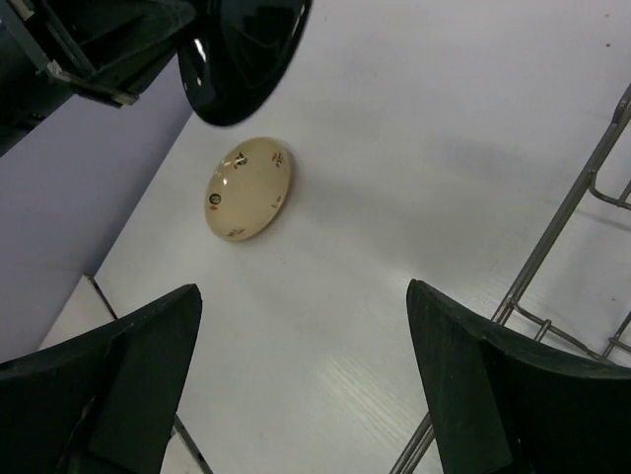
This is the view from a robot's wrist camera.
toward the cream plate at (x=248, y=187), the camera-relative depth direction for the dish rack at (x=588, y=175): farther
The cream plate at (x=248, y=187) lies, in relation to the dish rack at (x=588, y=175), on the left side of it in the image.
